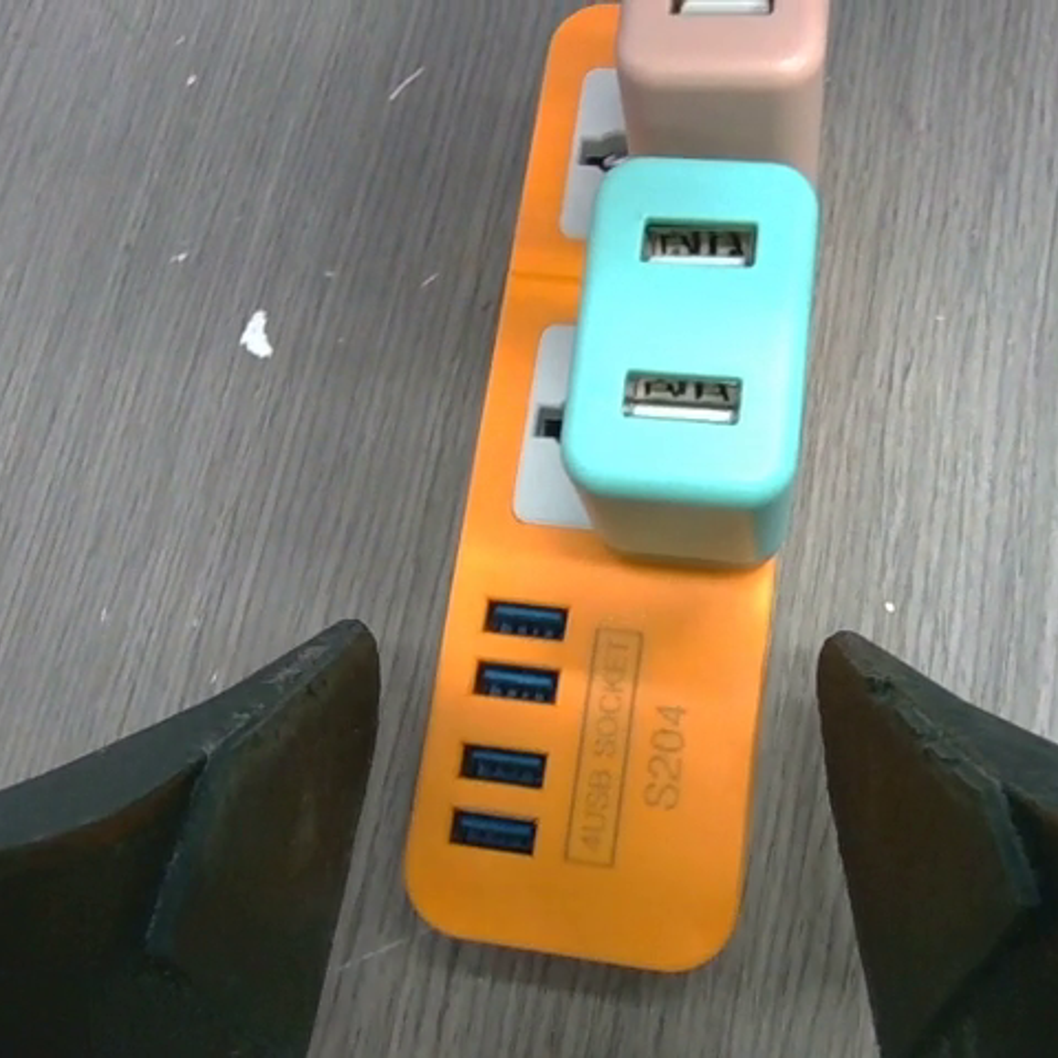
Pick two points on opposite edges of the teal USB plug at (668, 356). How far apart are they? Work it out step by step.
Physical span ≈ 2.5 cm
Edge pixels: (576, 348), (806, 370)
Span in pixels = √((806 − 576)² + (370 − 348)²) = 231 px
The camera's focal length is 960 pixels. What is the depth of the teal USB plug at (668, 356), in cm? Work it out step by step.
Depth = focal length × physical span ÷ span in pixels = 960 × 2.5 ÷ 231 = 10.4 cm
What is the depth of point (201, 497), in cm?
18.8
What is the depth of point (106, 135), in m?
0.212
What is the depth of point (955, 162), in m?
0.188
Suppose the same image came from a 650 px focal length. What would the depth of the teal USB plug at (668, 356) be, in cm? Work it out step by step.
Depth = focal length × physical span ÷ span in pixels = 650 × 2.5 ÷ 231 = 7.0 cm
